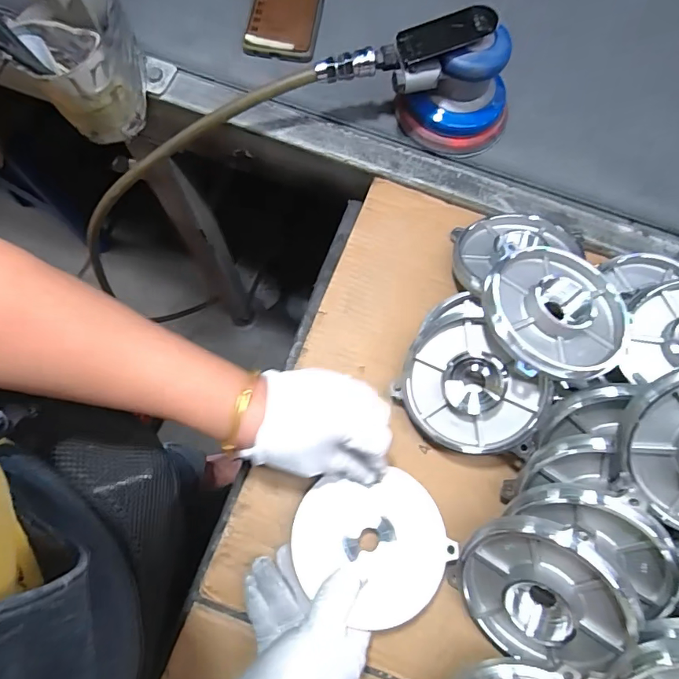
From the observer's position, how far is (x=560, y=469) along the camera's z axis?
338 millimetres

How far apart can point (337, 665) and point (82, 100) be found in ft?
1.69

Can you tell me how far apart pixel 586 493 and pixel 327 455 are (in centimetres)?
17.5

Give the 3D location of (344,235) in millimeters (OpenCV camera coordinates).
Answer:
(5, -104, 450)

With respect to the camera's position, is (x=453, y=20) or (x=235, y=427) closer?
(x=235, y=427)

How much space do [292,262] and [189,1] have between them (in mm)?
695

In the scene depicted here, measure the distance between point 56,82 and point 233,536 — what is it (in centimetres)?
43.2

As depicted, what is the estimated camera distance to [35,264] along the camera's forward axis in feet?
0.87

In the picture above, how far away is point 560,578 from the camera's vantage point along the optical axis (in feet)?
0.98

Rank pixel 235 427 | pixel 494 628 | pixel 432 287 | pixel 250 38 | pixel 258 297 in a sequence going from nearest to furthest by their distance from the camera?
1. pixel 235 427
2. pixel 494 628
3. pixel 432 287
4. pixel 250 38
5. pixel 258 297

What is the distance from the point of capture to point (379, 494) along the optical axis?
0.35 metres

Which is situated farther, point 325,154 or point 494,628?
point 325,154

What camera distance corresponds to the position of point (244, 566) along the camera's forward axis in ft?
1.14

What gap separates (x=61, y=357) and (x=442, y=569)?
292 millimetres

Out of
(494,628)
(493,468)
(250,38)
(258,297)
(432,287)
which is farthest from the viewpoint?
(258,297)

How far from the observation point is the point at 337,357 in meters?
0.40

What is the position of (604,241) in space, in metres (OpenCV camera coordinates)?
(0.261, -0.096, 0.444)

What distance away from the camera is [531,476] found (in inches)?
13.40

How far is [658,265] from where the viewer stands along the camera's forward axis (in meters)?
0.41

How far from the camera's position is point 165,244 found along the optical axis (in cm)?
125.9

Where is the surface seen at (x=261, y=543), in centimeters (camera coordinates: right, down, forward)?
(-6.1, 16.0, 35.4)

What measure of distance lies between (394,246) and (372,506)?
238mm

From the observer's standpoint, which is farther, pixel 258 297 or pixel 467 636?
pixel 258 297
